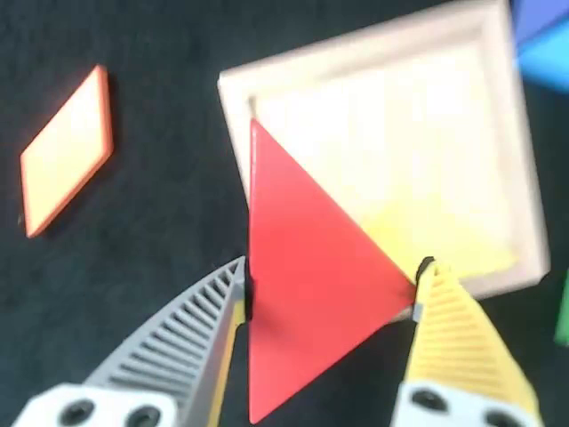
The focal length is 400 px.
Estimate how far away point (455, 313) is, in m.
0.10
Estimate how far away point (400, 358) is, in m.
0.19
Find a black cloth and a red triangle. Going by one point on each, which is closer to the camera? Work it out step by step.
Black cloth: at (158, 218), depth ~ 18.5 cm
Red triangle: at (329, 288), depth ~ 12.2 cm
Compare the depths: 12.2 < 18.5
Closer to the camera: red triangle
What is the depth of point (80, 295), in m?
0.19
